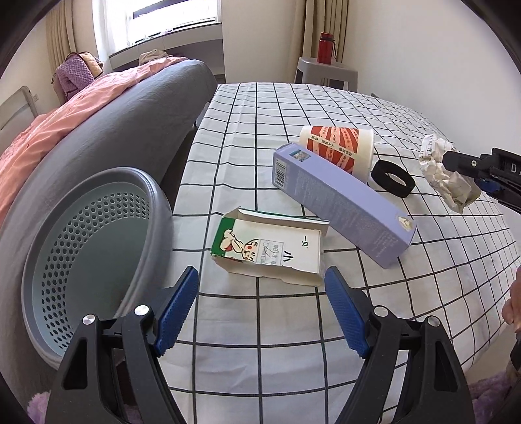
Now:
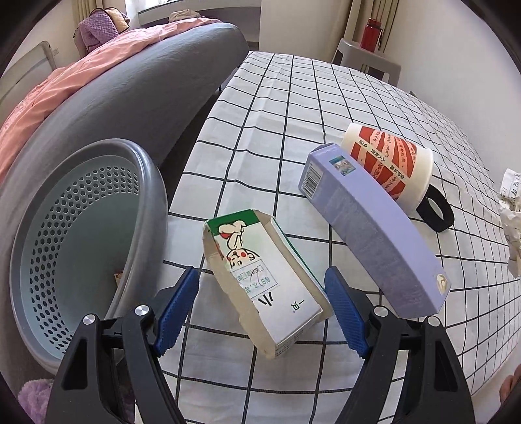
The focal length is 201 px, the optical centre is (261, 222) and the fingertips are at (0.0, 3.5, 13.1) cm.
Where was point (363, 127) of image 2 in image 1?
[314, 126]
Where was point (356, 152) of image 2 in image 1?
[310, 145]
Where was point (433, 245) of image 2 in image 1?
[400, 207]
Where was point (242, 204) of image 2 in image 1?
[230, 201]
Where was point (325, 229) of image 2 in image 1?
[298, 208]
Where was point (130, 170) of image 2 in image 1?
[132, 194]
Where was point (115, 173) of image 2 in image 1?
[118, 199]
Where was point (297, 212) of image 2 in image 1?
[274, 201]
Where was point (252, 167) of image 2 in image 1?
[234, 174]
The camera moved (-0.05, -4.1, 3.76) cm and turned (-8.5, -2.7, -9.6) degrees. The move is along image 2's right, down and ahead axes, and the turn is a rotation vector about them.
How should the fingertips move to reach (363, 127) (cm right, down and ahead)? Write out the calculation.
Match in image 1: (314, 126)
Lens distortion: too large to triangulate
Depth ≈ 14.1 cm
Right of the camera ≈ 8.7 cm
Down from the camera ≈ -8.1 cm
Offset = (right, down, depth) - fingertips = (8.7, -8.1, 14.1) - (0.0, 3.5, 13.1) = (8.7, -11.6, 1.0) cm
Between the fingers? no
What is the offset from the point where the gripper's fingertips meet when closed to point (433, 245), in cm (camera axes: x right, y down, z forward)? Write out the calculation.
Match in image 1: (400, 207)
Lens distortion: too large to triangulate
Depth ≈ 15.3 cm
Right of the camera ≈ 18.2 cm
Down from the camera ≈ 2.4 cm
Offset = (right, down, depth) - fingertips = (18.2, 2.4, 15.3) - (0.0, 3.5, 13.1) = (18.2, -1.1, 2.2) cm
Between the fingers? no
